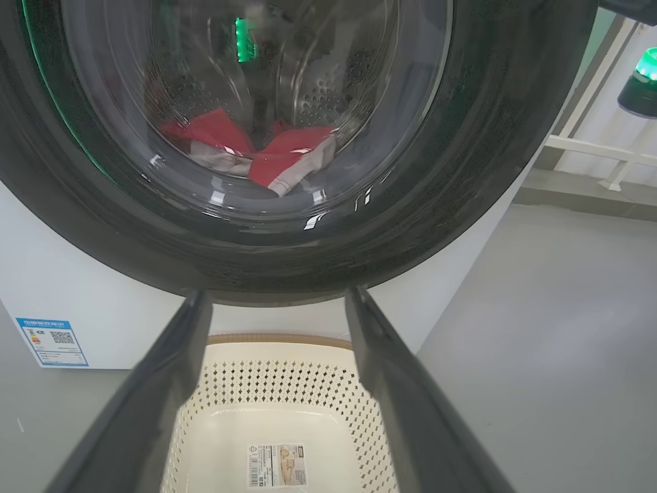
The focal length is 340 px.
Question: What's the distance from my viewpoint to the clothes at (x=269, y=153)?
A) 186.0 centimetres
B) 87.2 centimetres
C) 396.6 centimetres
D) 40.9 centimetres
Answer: D

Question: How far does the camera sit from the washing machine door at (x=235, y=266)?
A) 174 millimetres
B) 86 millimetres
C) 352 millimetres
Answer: C

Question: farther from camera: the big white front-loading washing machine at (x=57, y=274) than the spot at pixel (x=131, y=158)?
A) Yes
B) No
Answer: A

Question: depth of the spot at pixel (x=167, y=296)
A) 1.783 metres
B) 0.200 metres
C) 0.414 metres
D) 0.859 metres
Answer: C

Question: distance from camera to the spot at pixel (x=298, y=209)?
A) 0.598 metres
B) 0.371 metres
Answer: B

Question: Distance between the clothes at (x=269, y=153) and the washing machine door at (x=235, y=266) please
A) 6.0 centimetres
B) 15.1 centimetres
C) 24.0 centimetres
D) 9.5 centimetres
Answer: B

